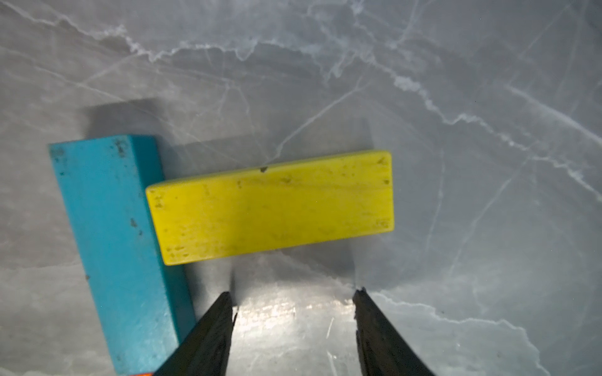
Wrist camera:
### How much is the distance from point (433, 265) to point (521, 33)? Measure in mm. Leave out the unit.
99

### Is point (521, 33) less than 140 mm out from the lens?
yes

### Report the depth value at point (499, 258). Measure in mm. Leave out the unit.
102

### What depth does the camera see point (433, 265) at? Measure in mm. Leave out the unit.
101

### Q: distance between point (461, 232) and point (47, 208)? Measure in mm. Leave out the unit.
187

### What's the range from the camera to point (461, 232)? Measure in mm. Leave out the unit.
99

